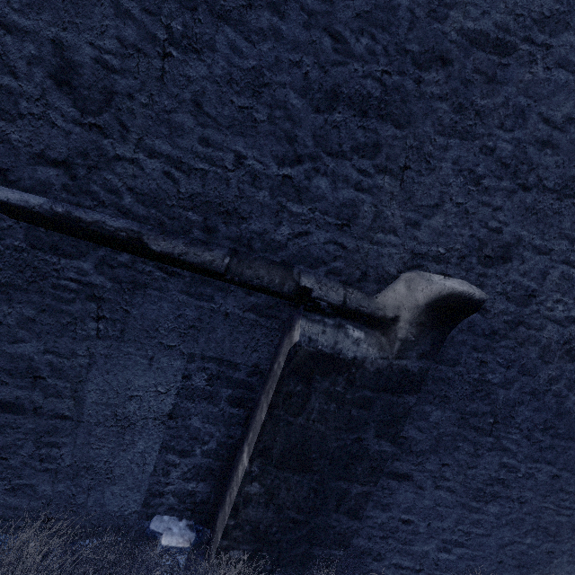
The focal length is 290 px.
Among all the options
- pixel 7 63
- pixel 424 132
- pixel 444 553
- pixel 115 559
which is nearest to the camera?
pixel 7 63

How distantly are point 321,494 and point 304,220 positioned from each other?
2.38 m

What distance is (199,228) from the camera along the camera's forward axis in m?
2.19

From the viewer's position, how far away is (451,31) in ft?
7.06

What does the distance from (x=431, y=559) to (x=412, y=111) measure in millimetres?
4541

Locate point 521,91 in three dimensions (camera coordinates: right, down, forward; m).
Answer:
(1.86, -1.56, 2.28)

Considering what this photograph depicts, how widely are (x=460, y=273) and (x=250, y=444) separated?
2.38 m

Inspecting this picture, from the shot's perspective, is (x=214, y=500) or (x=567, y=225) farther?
(x=214, y=500)

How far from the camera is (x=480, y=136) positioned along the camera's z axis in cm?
232

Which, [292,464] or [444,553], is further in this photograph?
[444,553]

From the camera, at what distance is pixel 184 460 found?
8.82 ft

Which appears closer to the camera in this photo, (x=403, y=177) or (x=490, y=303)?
(x=403, y=177)

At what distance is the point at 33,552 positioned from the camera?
2.16 meters

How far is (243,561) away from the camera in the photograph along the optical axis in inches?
102

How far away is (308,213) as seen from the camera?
232cm

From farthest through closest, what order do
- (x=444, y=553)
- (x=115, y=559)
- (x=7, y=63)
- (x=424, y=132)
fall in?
(x=444, y=553), (x=115, y=559), (x=424, y=132), (x=7, y=63)

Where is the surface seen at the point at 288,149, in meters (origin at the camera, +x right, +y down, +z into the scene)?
(0.01, -1.04, 2.17)

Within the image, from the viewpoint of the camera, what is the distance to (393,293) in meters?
2.46

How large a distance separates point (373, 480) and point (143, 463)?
2.08m

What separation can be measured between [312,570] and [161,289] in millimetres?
3040

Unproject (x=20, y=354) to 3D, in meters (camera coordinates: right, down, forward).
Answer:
(-1.98, 0.50, 2.13)

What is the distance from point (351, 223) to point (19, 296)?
8.29ft

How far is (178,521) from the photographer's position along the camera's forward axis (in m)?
2.78
